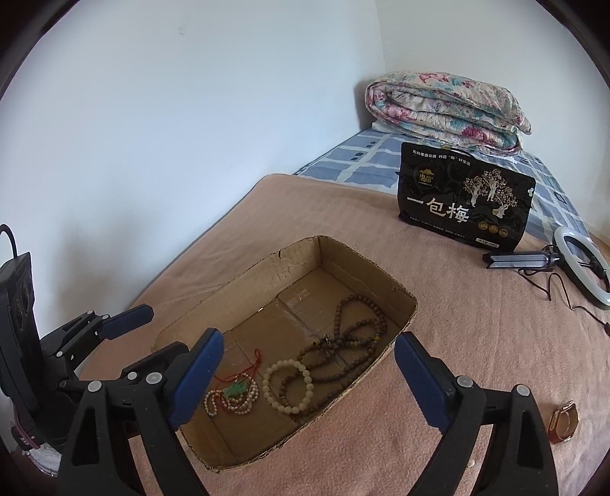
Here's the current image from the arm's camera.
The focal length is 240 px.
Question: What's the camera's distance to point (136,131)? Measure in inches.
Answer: 10.6

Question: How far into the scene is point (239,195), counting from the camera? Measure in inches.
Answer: 20.9

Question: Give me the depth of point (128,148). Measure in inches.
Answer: 10.6

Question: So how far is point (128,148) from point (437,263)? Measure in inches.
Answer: 21.2

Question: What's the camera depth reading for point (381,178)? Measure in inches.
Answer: 21.8

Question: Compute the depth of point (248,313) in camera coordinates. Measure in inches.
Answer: 11.8

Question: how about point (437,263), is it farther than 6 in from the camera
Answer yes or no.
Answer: yes

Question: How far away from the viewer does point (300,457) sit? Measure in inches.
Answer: 6.9

